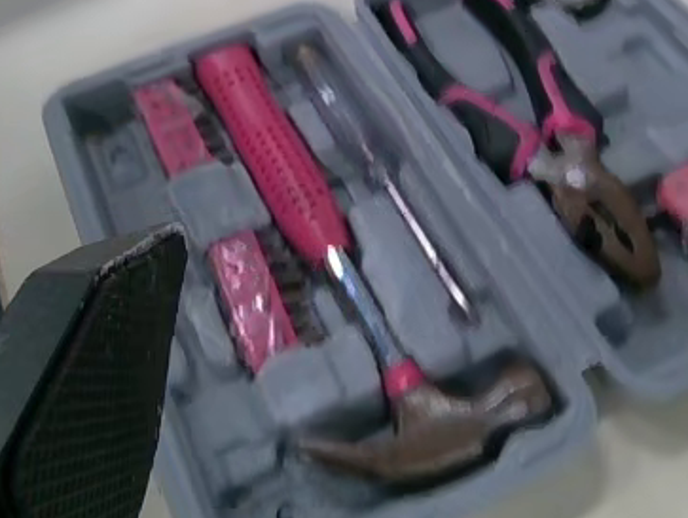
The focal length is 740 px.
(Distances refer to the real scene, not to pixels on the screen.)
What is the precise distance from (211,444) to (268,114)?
11.9 centimetres

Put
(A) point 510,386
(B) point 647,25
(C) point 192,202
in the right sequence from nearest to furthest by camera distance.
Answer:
(A) point 510,386 → (C) point 192,202 → (B) point 647,25

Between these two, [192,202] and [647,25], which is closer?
[192,202]

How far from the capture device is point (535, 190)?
256 millimetres

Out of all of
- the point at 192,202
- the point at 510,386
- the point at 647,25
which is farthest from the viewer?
the point at 647,25

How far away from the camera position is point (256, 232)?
0.26 meters

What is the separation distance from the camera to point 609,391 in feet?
0.76

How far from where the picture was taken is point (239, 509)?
0.709ft

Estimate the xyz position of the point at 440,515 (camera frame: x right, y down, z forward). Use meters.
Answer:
(0.026, 0.068, 0.204)

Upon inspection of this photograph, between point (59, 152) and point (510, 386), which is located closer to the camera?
point (510, 386)

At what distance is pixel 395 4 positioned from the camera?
30.0 centimetres

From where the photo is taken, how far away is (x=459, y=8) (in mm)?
305

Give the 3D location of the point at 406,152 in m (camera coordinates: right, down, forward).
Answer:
(0.022, -0.038, 0.263)

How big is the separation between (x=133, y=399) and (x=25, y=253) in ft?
0.70

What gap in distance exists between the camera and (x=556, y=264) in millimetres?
239

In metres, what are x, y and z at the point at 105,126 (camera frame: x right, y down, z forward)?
(-0.094, -0.052, 0.291)

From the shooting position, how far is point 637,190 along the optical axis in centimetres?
25.6

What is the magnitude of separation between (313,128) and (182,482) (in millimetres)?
133

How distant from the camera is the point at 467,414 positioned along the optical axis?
219mm

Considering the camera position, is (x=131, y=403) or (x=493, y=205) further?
(x=493, y=205)

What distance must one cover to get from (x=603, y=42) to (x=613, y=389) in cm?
14.5

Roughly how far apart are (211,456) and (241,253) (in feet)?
0.21

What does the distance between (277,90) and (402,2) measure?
0.07m
